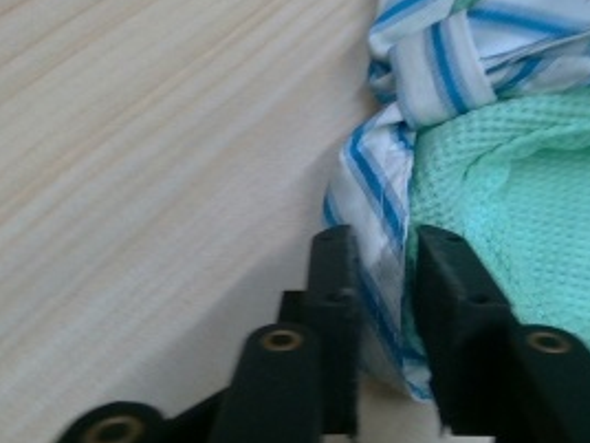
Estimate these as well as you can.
Relative to the camera, the surface at (230,58) sits at a depth of 14.5 centimetres.
Comparing how far the striped hem at (373,192) and the surface at (388,87) are from the camera, the nearer is the striped hem at (373,192).
The straight-line distance between the surface at (14,433) and the striped hem at (373,192) is 9.8 centimetres.
Between the surface at (164,14) and the surface at (14,433), the one more in the foreground is the surface at (14,433).
Measured point to point, the surface at (230,58) and the surface at (49,391) are 10.0 centimetres apart.
